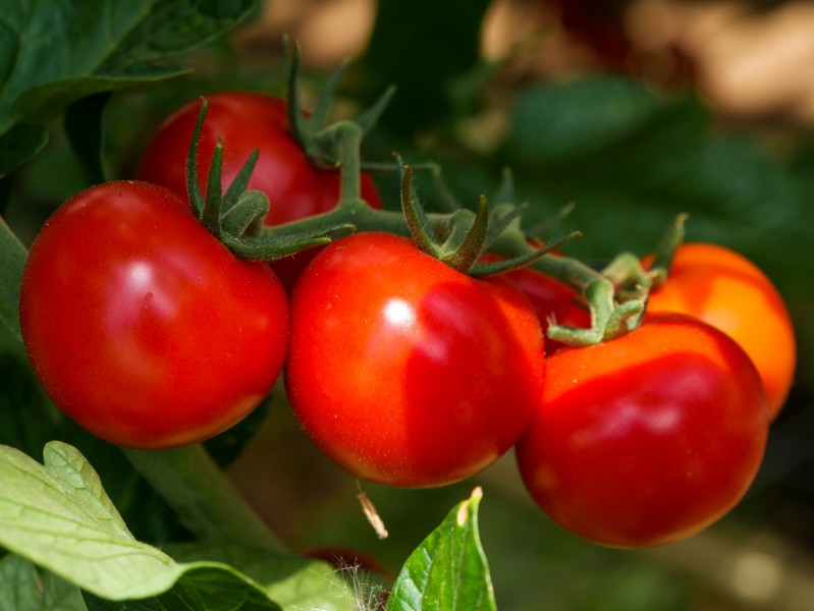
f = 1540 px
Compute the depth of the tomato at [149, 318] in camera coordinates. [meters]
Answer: 0.321
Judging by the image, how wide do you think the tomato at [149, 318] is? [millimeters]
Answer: 59
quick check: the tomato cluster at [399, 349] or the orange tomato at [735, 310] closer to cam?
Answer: tomato cluster
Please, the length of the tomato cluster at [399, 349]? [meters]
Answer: 0.168
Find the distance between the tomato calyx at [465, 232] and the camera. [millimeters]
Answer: 347
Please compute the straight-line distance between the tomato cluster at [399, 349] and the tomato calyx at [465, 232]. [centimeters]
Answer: 3.3
